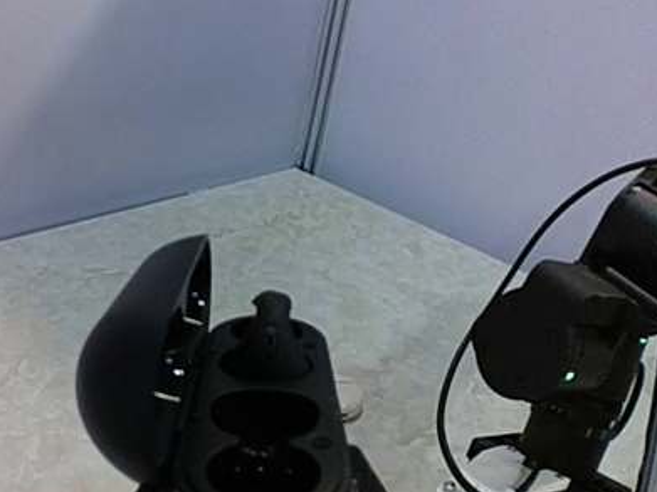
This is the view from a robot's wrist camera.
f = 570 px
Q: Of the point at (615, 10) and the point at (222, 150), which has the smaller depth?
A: the point at (615, 10)
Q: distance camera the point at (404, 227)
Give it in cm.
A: 91.6 cm
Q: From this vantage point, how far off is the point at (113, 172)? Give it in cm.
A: 73.1 cm
